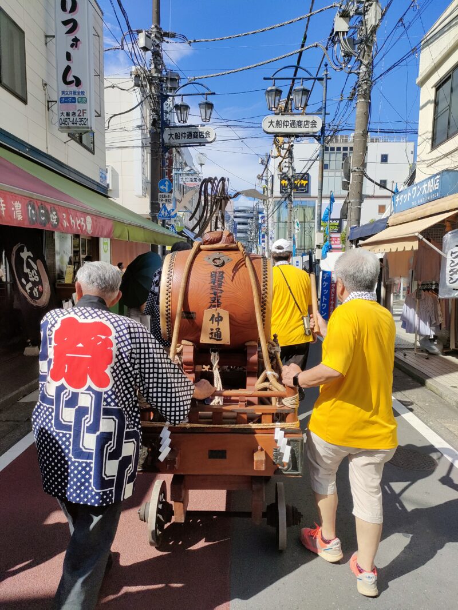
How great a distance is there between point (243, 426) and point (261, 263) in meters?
1.13

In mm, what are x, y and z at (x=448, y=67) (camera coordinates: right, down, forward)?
(5024, -5449, 9156)

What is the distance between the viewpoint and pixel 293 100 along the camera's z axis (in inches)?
501

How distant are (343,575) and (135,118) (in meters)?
21.9

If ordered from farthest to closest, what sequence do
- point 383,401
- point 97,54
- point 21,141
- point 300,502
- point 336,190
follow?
1. point 336,190
2. point 97,54
3. point 21,141
4. point 300,502
5. point 383,401

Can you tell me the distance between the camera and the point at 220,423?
8.02ft

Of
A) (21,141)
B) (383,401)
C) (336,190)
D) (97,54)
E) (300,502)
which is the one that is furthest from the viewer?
(336,190)

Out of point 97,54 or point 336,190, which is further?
point 336,190

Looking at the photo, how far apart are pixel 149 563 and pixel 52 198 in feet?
14.4

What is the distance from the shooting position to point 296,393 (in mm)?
2484

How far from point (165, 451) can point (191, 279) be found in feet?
3.68

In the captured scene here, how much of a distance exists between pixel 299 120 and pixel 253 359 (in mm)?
9912

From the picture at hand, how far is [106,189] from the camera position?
12242 mm

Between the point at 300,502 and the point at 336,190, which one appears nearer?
the point at 300,502

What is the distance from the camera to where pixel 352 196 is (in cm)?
872

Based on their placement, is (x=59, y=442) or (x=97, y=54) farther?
(x=97, y=54)

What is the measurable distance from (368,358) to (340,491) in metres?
1.76

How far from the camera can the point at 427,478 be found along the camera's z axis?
3625 mm

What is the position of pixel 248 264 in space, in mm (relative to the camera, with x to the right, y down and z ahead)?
(133, -270, 2697)

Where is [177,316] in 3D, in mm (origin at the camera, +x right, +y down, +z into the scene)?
(-342, 77, 2674)

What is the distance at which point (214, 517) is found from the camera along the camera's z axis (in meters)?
3.00

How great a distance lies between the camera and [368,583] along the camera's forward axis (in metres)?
2.26

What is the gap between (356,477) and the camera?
2312mm
